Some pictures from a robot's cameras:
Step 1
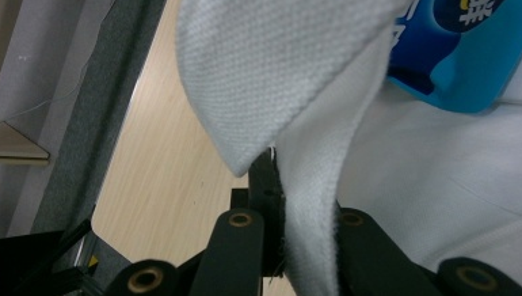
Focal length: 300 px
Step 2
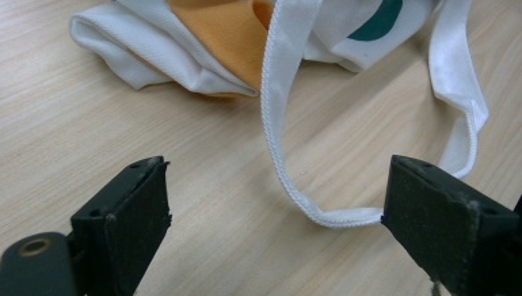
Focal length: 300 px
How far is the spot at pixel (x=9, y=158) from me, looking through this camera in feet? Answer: 0.5 feet
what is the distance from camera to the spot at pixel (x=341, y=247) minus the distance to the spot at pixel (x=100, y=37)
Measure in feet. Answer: -0.1 feet
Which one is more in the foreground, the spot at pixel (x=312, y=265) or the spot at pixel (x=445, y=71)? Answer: The spot at pixel (x=312, y=265)
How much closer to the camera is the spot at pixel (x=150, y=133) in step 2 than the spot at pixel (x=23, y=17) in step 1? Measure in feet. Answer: 6.2 feet
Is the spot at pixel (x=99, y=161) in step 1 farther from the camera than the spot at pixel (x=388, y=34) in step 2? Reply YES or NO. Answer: YES
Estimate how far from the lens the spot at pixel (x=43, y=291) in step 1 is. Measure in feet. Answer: 4.3 feet
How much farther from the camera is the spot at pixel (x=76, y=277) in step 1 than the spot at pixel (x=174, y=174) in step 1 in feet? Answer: 3.2 feet
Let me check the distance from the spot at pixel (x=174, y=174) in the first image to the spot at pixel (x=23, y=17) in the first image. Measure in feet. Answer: 7.9 feet
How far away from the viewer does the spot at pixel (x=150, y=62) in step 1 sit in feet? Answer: 1.8 feet
